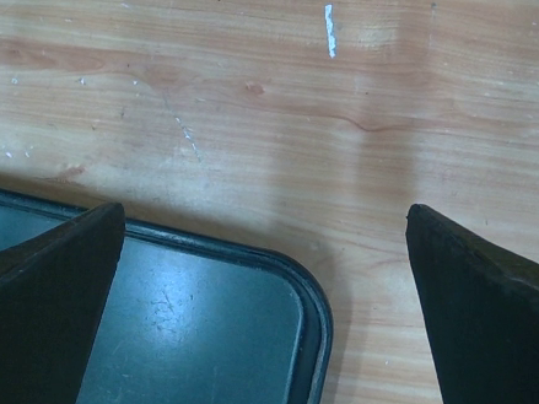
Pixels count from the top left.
**Question:** Check whether the black tray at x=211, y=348 sits less than 7.9 inches away from the jaw tips. True or false?
**Answer:** true

